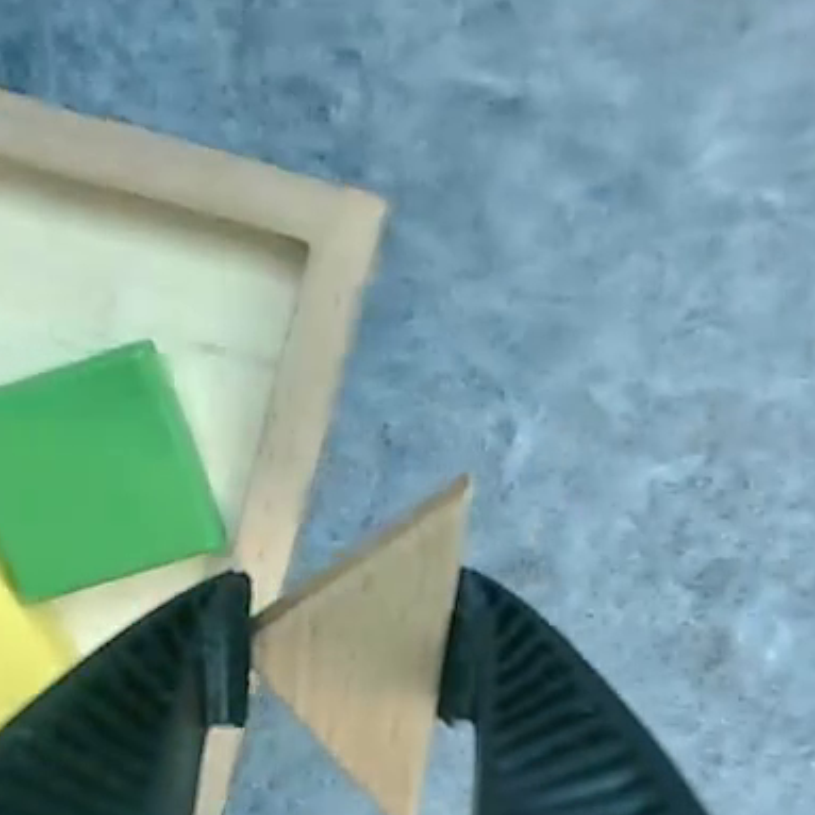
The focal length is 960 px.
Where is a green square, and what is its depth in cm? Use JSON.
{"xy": [90, 494], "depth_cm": 15.3}
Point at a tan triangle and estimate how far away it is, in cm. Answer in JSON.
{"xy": [350, 645], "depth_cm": 11.4}
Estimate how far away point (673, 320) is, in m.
0.15
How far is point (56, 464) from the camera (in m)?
0.15
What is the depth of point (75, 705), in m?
0.10
